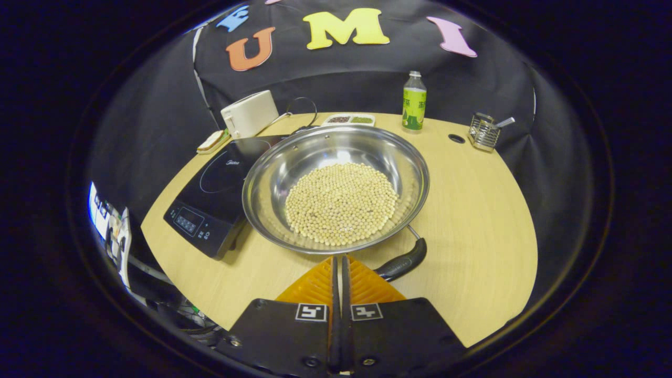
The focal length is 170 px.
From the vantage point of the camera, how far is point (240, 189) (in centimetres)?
28.5

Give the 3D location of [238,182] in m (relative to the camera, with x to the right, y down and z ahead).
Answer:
(-0.197, -0.025, 0.298)

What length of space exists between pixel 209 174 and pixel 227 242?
24.2cm

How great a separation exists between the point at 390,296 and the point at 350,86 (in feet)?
2.549

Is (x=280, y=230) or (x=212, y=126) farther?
(x=212, y=126)

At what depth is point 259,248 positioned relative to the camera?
253mm

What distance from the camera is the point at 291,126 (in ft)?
1.846

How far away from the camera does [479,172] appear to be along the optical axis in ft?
0.941

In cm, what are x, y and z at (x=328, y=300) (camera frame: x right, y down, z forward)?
(-0.5, 7.1, 8.0)

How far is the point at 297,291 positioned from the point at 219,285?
0.244 meters

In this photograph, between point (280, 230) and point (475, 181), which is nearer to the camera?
point (280, 230)

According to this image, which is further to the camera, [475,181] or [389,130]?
[389,130]

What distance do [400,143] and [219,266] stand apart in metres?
0.413

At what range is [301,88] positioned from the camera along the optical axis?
625mm

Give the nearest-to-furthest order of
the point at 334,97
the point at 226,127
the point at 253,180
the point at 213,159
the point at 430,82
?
the point at 253,180
the point at 213,159
the point at 430,82
the point at 334,97
the point at 226,127

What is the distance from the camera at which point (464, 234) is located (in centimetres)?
20.8

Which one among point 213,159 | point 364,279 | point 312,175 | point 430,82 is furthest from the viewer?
point 430,82

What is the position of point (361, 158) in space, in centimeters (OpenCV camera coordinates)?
(4.9, -7.6, 31.7)

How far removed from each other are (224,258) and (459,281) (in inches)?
15.43

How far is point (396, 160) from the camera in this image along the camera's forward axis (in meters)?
0.275

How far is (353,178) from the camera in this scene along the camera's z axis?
29.9 cm

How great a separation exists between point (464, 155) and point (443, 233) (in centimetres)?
27.3

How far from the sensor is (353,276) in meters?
0.110
